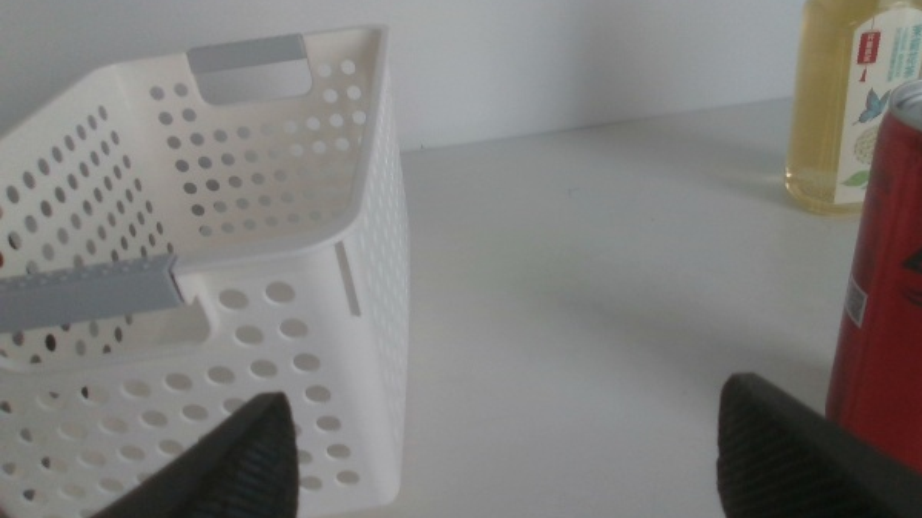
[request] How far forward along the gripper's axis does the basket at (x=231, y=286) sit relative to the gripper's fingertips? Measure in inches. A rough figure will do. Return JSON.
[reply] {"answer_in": 4}
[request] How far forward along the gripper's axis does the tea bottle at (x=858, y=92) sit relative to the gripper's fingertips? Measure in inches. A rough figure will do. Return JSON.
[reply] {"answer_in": 12}
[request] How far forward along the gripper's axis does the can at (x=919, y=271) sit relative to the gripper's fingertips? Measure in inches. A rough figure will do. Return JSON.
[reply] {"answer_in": 5}
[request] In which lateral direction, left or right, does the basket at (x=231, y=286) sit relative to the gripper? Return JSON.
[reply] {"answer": "left"}
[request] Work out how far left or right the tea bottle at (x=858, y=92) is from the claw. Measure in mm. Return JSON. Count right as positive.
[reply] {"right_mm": 211}
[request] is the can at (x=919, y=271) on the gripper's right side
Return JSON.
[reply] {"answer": true}
